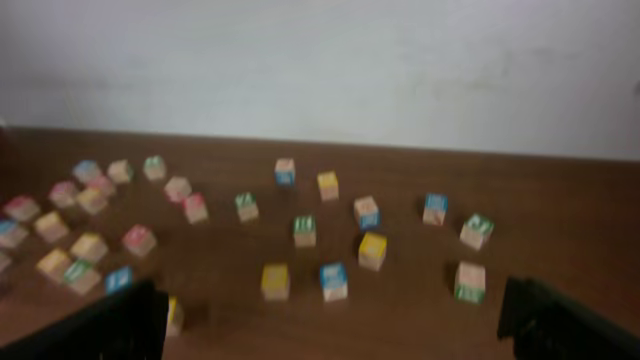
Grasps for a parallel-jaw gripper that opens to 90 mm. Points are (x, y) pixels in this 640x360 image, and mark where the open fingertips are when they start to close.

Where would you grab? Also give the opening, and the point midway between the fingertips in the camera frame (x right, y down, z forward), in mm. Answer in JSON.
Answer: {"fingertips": [[141, 176], [169, 164]], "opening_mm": 55, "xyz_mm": [-314, -17, 629]}

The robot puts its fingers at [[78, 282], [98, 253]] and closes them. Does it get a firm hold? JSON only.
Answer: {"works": false, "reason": "too_narrow"}

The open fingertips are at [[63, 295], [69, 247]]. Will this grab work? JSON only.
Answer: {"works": false, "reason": "slips"}

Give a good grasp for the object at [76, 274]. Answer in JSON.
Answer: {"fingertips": [[63, 283], [102, 276]]}

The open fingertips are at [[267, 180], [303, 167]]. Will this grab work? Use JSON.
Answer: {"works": true}

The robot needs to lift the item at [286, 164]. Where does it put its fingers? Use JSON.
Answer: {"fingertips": [[272, 174], [299, 173]]}

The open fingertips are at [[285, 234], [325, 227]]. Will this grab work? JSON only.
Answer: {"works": true}

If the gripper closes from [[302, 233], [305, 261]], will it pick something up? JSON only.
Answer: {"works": false, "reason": "finger_hits_object"}

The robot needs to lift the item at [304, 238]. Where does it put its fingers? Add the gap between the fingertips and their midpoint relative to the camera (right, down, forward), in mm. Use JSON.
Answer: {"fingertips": [[291, 238], [320, 233]], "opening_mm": 42, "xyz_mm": [-16, 84, 480]}

